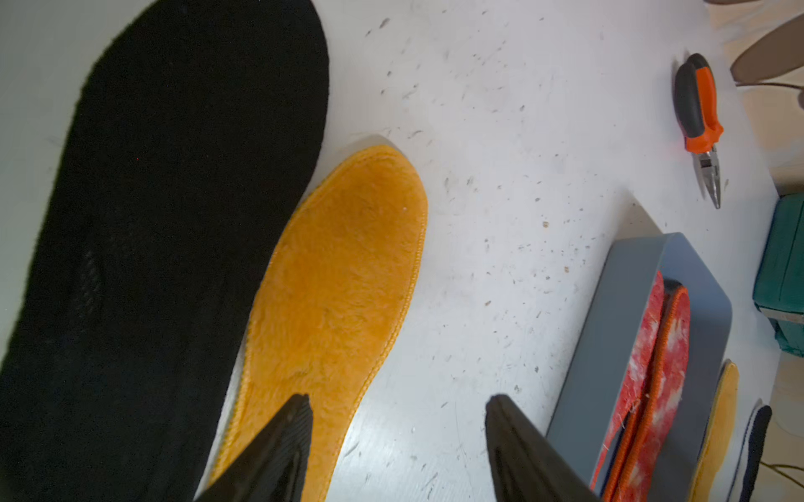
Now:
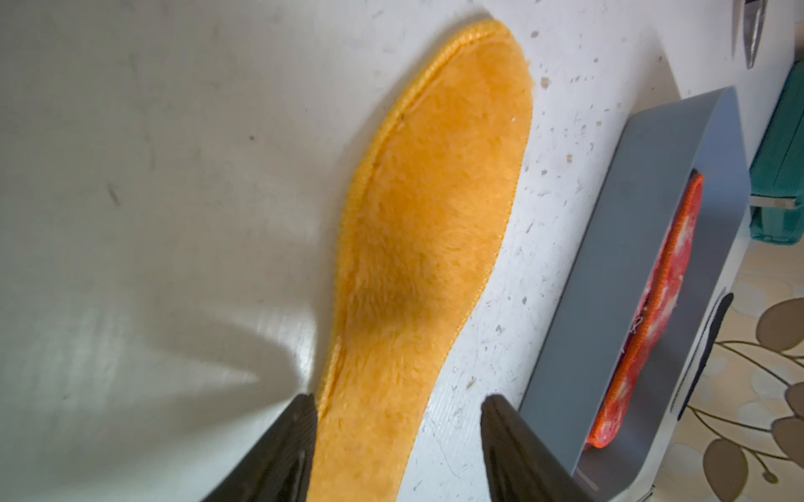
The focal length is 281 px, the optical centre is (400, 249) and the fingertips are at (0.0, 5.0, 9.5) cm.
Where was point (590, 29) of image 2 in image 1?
[575, 192]
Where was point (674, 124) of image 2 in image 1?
[638, 252]
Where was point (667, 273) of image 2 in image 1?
[662, 365]
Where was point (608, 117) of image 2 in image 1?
[595, 242]
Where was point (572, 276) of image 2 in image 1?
[575, 356]
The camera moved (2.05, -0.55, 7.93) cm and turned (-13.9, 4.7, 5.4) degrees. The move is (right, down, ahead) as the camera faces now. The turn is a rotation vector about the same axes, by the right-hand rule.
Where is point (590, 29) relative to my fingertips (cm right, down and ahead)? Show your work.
Same point in image 1: (575, 192)
Lens distortion: small
Corrected for the turn = (575, 192) rotated by (13.9, -4.7, -5.4) degrees = (549, 104)
Shift in y = 104 - 29 = 75 px
Pixels from centre = 104 - 249 = -145 px
Depth = (focal length * move down - pixels from centre * move ahead) / shift = (281 * (-0.55) - (-145) * 7.93) / 75 = (-154.55 - (-1149.85)) / 75 = 995.3 / 75 = 13.3 cm
Right of the camera: about 9.0 cm
Down from the camera: about -9.9 cm
From the fingertips = (right, down, depth) - fingertips = (9.0, -9.9, 13.3) - (0.0, 5.0, 9.5) = (9.0, -14.9, 3.8) cm
If I closed now, would that point be between the fingertips? no
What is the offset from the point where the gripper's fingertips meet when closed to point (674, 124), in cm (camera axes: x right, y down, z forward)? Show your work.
Same point in image 1: (638, 252)
Lens distortion: small
Corrected for the turn = (638, 252) rotated by (13.9, -4.7, -5.4) degrees = (605, 164)
Shift in x = 605 - 674 = -69 px
Pixels from centre = 605 - 400 = 205 px
Depth = (focal length * move right - pixels from centre * move ahead) / shift = (281 * 2.05 - 205 * 7.93) / (-69) = (576.05 - 1625.65) / (-69) = -1049.6 / (-69) = 15.2 cm
Right of the camera: about 14.9 cm
Down from the camera: about -6.4 cm
From the fingertips = (right, down, depth) - fingertips = (14.9, -6.4, 15.2) - (0.0, 5.0, 9.5) = (14.9, -11.4, 5.7) cm
If I closed now, would that point be between the fingertips? no
